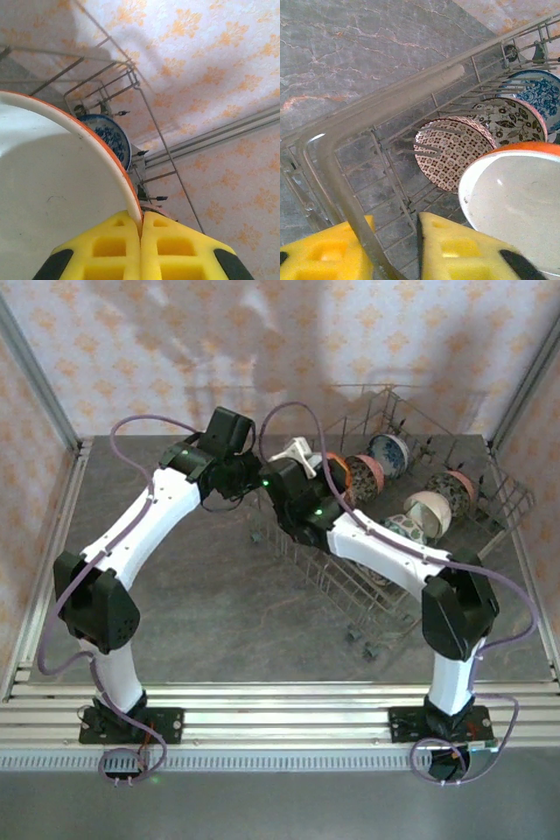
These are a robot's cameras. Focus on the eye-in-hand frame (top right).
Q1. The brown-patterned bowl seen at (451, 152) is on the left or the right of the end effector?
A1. Right.

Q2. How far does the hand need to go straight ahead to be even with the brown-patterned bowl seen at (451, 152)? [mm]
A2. About 216 mm.

